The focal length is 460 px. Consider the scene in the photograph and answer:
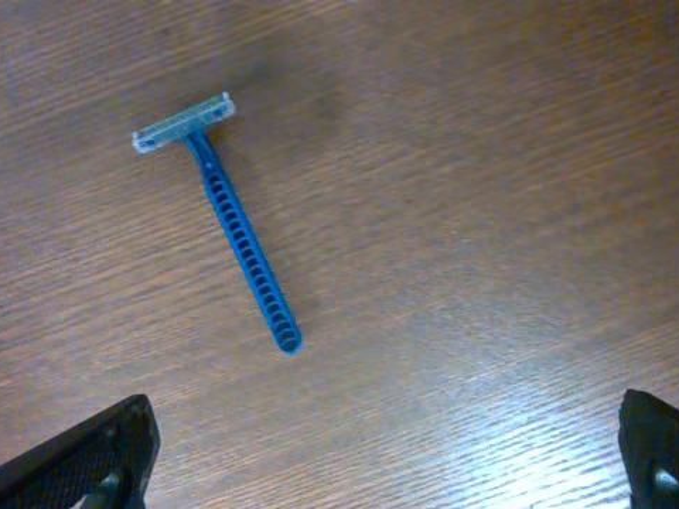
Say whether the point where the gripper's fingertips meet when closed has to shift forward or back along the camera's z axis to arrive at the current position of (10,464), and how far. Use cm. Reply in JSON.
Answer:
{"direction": "back", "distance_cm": 2.2}

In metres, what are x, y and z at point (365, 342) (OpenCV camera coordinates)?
(0.013, 0.041, 0.215)

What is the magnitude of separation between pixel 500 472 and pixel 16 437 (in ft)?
0.75

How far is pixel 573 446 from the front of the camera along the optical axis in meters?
0.21

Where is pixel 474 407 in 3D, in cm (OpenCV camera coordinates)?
(6.4, 7.3, 21.3)

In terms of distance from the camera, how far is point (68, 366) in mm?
222

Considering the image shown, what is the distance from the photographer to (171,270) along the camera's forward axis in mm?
218

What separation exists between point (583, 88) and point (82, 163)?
0.770 ft

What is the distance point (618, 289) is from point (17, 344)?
282mm

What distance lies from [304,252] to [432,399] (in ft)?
0.30

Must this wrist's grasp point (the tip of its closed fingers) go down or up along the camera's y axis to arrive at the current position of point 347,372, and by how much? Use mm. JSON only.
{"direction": "down", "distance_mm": 21}

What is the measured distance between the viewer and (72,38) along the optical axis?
0.713ft

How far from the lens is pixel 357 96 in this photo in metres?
0.21

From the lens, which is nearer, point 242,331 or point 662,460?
point 662,460

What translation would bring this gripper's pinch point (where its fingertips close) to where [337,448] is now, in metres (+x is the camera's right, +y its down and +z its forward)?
(-0.008, 0.057, 0.122)

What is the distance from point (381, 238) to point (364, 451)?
0.10m

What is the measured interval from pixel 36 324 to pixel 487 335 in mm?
210

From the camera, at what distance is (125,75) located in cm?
21.7

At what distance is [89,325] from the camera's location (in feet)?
0.72

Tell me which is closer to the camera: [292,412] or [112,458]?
[112,458]

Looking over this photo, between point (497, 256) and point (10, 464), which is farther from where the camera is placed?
point (497, 256)

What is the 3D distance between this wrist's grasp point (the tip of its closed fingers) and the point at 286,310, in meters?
0.12

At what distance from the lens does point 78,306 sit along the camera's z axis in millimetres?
221

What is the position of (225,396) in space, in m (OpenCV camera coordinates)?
(-0.053, 0.066, 0.219)

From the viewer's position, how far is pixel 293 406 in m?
0.22
